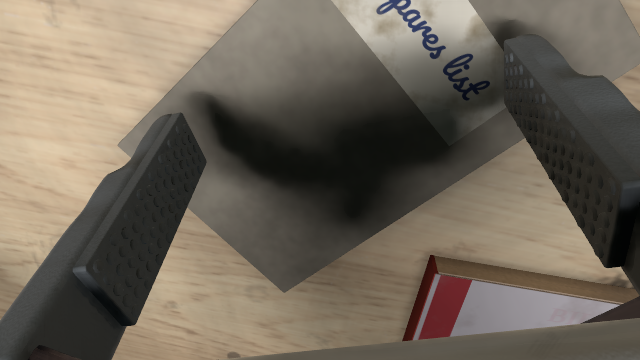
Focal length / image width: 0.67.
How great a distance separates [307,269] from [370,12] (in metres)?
0.119

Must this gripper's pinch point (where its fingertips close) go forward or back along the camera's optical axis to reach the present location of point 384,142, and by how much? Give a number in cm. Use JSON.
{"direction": "forward", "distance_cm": 3.0}

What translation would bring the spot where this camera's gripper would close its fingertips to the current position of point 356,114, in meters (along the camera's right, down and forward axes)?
(0.008, -0.002, 0.025)

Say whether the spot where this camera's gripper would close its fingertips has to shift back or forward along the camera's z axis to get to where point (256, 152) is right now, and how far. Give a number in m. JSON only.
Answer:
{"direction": "forward", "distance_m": 0.037}

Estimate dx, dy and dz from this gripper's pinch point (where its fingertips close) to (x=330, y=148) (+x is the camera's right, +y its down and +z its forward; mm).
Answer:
(-2, 11, 33)

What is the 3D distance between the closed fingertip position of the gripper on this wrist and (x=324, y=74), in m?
0.025

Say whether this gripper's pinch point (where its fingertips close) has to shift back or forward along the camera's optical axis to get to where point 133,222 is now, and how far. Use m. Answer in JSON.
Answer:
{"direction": "back", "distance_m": 0.032}

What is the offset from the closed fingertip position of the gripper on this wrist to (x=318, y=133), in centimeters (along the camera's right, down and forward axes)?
(-0.7, 0.5, 3.1)

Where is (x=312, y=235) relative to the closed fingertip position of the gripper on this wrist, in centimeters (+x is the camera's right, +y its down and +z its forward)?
(-1.0, 5.0, 5.5)

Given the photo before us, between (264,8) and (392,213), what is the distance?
0.098m

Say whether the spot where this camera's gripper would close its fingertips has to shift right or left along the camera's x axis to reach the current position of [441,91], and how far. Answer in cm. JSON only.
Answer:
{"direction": "right", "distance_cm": 3.9}

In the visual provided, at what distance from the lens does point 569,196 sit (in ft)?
0.320

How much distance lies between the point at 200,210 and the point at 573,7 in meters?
0.166

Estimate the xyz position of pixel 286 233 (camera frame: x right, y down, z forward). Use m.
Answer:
(-0.015, 0.025, 0.200)

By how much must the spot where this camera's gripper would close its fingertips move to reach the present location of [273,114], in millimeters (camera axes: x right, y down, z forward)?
(-25, -2, 29)

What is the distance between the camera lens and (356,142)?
0.175m

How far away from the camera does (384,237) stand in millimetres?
232

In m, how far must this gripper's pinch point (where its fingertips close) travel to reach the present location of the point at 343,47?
0.028

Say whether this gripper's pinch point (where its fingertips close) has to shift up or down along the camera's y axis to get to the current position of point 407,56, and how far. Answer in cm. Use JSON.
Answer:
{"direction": "up", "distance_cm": 2.1}

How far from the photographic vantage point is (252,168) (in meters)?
0.185
